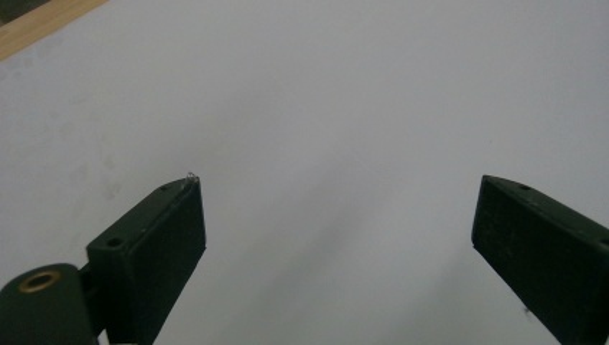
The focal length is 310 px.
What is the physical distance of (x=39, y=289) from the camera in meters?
0.059

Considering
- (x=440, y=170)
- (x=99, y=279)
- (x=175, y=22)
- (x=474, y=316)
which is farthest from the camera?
(x=175, y=22)

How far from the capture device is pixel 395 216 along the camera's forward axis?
184mm

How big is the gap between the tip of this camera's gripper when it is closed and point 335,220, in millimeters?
75

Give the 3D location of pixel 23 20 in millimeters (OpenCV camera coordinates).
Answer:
(-289, -156, 319)

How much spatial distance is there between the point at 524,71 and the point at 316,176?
172 millimetres

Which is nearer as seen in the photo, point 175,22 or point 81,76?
point 81,76

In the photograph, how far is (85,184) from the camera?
20.9cm

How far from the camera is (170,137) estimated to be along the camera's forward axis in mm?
221

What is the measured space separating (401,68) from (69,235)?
0.830 feet

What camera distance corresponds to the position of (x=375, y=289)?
0.167 m

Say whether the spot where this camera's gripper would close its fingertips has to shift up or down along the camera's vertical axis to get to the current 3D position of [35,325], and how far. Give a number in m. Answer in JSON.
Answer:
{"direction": "down", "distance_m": 0.018}

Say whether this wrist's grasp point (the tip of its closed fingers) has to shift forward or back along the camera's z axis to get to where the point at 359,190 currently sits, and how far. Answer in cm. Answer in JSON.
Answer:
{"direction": "forward", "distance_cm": 7.9}

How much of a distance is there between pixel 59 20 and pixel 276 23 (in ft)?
0.760

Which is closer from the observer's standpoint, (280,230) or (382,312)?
(382,312)

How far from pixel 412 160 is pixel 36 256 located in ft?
0.791

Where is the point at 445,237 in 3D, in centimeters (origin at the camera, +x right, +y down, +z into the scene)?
(8.0, 3.7, 17.7)

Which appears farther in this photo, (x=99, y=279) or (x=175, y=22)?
(x=175, y=22)

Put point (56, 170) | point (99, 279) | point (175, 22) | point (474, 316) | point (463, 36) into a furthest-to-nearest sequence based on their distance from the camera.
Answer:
point (175, 22)
point (463, 36)
point (56, 170)
point (474, 316)
point (99, 279)

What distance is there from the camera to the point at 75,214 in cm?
20.0

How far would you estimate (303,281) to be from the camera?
0.560ft

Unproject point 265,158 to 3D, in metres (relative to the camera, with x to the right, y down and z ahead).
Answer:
(-0.027, -0.009, 0.208)

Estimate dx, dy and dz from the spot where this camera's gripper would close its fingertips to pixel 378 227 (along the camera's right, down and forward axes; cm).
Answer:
(3.3, 2.5, 6.8)

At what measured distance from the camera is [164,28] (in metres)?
0.272

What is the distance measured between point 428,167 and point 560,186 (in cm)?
7.7

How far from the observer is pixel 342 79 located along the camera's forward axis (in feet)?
0.764

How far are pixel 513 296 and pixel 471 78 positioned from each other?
14.8 centimetres
